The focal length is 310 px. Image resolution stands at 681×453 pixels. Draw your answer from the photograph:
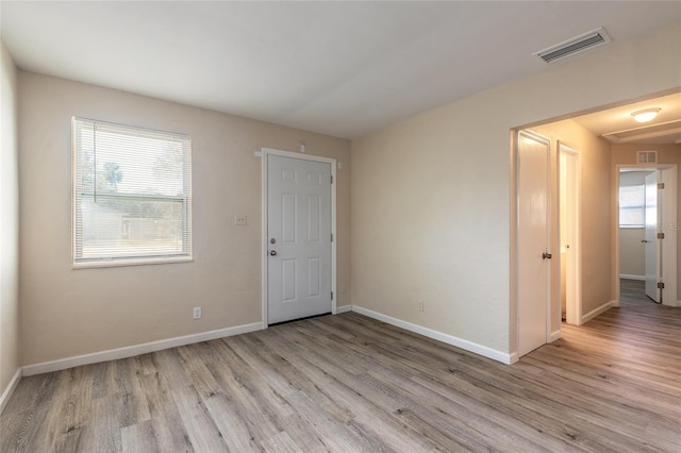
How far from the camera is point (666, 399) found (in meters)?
2.23

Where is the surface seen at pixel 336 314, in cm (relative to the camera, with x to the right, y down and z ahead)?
(-5, 129, 449)

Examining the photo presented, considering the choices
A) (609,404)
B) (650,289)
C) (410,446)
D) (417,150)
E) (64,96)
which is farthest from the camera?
(650,289)

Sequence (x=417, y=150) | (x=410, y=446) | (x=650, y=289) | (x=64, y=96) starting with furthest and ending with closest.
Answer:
(x=650, y=289) > (x=417, y=150) > (x=64, y=96) > (x=410, y=446)

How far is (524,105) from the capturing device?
2.71 metres

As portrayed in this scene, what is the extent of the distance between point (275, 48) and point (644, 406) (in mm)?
3694

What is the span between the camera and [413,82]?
281cm

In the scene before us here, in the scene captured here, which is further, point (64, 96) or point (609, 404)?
point (64, 96)

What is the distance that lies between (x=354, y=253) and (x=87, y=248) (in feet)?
10.4

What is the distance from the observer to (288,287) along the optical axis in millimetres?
4113

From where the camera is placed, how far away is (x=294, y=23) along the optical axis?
201cm

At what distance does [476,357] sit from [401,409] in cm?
121

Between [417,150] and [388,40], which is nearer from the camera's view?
[388,40]

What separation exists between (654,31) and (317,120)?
3.00m

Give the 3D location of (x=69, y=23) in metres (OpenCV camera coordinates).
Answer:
(-1.80, -1.34, 2.02)

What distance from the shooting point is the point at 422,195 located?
3.65 meters

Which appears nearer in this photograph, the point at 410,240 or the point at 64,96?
the point at 64,96

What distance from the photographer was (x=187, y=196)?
338 centimetres

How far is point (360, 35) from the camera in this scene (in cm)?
212

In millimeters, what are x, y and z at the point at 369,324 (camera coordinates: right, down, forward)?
(386, 1297, 4020)

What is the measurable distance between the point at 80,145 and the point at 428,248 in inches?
145

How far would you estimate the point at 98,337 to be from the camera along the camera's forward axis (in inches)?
114

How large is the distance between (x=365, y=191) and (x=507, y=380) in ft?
9.35
